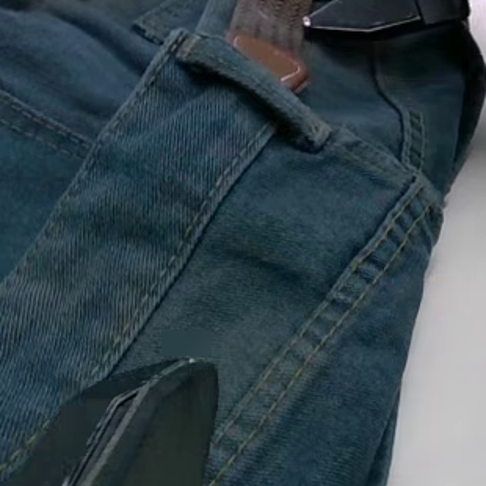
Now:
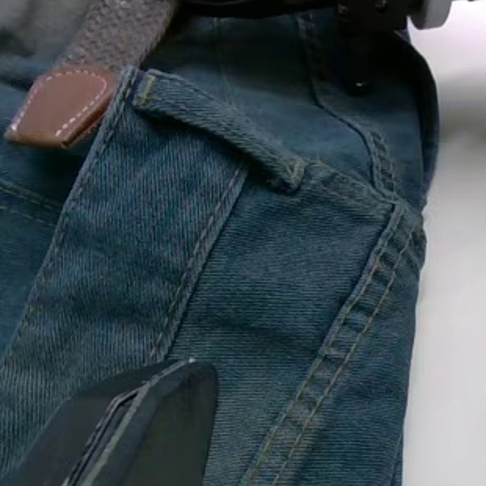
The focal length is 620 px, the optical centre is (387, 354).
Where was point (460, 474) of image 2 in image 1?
[454, 438]
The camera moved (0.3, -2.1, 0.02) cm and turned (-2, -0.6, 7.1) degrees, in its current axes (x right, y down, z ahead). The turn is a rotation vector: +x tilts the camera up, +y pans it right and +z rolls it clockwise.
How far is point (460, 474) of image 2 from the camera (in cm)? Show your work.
Same point in image 1: (454, 438)
Lens distortion: small
With the camera's turn undone = (454, 438) rotated by (2, 0.6, -7.1) degrees = (469, 407)
Shift in y = 407 - 474 = -67 px
Pixels from centre = 407 - 354 = 53 px
Depth = (focal length * move down - pixels from centre * move ahead) / shift = (620 * (-2.1) - 53 * 0.02) / (-67) = (-1302 - 1.06) / (-67) = -1303.06 / (-67) = 19.4 cm
